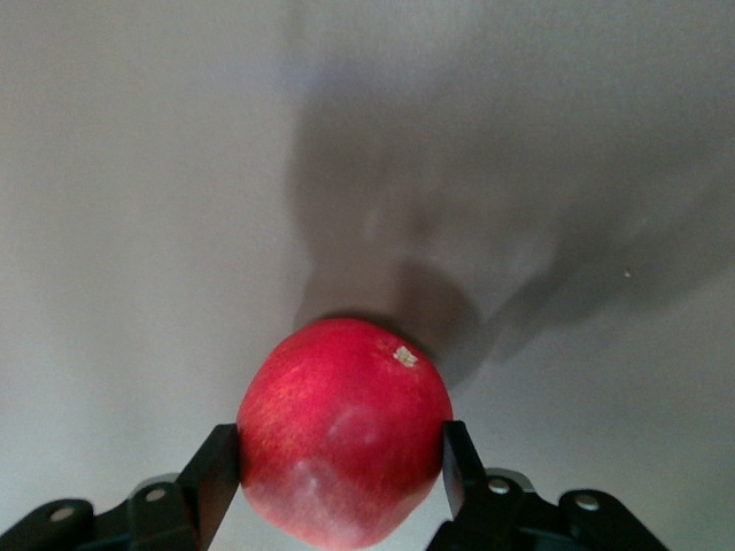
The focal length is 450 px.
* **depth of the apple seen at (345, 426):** 13.3 centimetres.
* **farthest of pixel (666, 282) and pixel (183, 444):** Pixel (183, 444).
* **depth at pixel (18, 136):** 17.0 centimetres.
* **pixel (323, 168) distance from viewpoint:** 14.6 centimetres.
